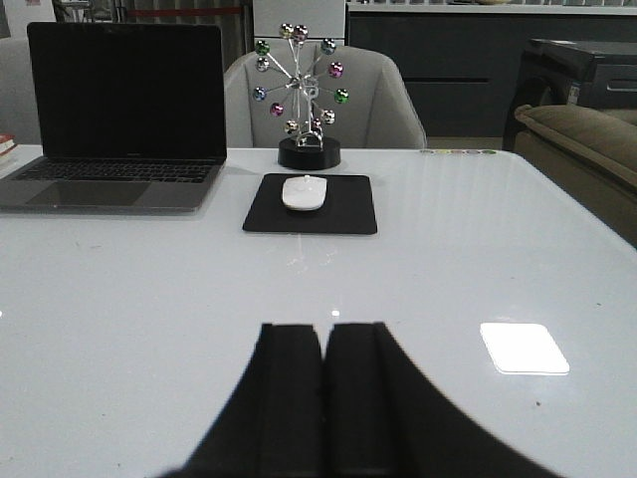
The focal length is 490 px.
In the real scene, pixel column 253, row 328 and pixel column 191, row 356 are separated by 5.7 centimetres, point to point.
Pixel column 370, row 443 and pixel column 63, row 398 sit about 34.2 centimetres from each other.
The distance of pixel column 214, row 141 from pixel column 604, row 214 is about 92.2 centimetres.
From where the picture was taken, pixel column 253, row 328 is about 42.1 centimetres away.
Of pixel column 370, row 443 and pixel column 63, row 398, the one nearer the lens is pixel column 370, row 443.
